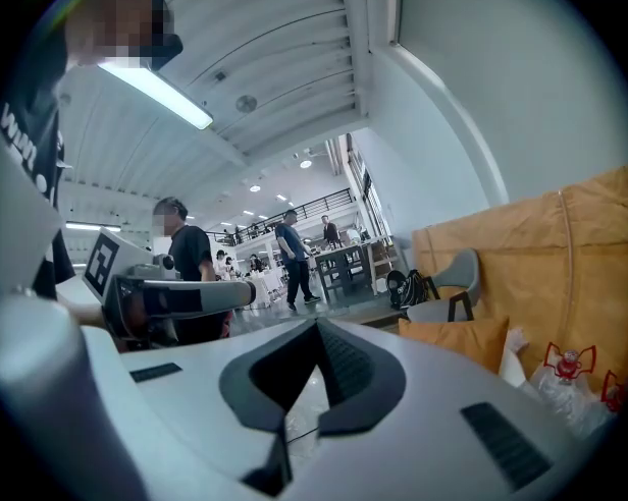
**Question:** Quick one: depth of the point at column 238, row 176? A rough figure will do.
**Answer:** roughly 218 cm

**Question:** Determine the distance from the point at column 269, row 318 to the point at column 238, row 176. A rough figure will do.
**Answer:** roughly 242 cm

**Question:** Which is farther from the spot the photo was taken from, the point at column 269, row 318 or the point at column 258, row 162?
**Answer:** the point at column 269, row 318

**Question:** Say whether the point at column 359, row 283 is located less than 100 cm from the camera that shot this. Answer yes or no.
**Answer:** no

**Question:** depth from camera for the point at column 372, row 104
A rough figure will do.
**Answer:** roughly 138 cm

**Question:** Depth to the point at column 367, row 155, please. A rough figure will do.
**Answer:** roughly 253 cm

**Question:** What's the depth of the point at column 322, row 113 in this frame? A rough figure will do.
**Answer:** roughly 171 cm

